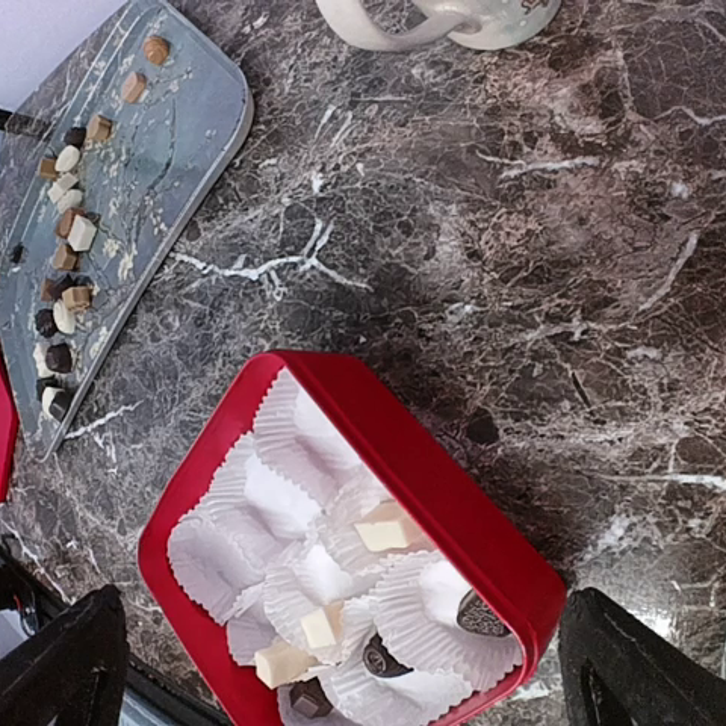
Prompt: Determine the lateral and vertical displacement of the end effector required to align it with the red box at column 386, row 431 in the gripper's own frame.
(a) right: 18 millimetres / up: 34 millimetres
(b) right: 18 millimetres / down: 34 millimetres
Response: b

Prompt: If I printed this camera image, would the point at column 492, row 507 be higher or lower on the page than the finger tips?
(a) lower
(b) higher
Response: b

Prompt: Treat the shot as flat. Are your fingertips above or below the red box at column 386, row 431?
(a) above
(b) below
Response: b

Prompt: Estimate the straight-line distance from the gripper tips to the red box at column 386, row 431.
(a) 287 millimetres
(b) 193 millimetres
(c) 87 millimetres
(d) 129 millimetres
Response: d

